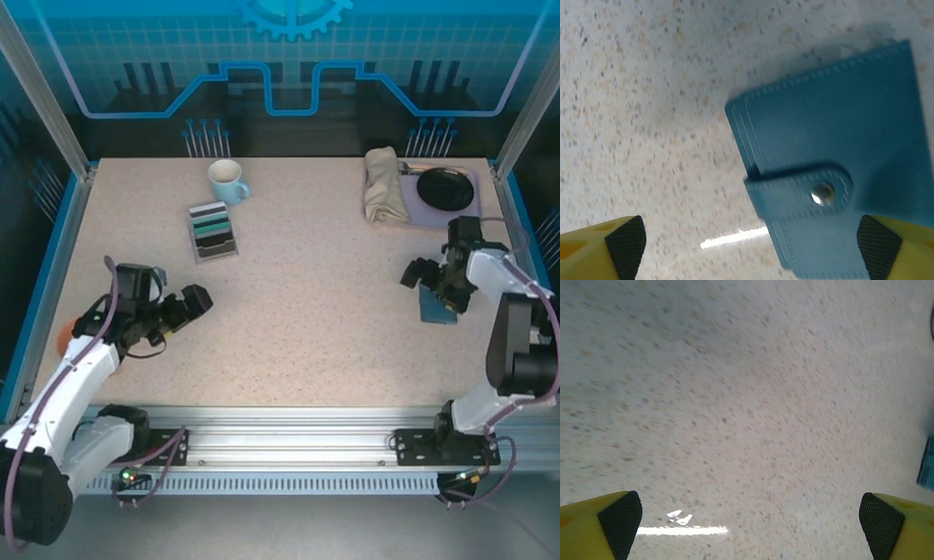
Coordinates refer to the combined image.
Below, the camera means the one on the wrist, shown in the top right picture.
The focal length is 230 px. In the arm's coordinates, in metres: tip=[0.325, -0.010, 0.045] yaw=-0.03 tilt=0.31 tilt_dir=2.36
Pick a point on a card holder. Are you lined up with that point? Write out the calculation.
Card holder: pixel (834, 169)
Going straight down, the gripper lands at: (760, 202)
Offset right in the image ≈ 0.033 m
Offset up in the image ≈ 0.020 m
Image right, in the arm's axes = (cos(yaw), sin(yaw)) = (cos(-0.03), sin(-0.03)) = (1.000, -0.030)
Image up, in the arm's axes = (-sin(yaw), cos(yaw)) = (0.030, 1.000)
Move = offset right × image right + offset up × image up = 0.033 × (1.000, -0.030) + 0.020 × (0.030, 1.000) = (0.034, 0.019) m
Target = tip + move = (0.325, -0.010) + (0.034, 0.019) = (0.359, 0.009) m
Distance to move = √(0.034² + 0.019²) = 0.039 m
Lined up (within 0.02 m)? 0.039 ≥ 0.02, so no
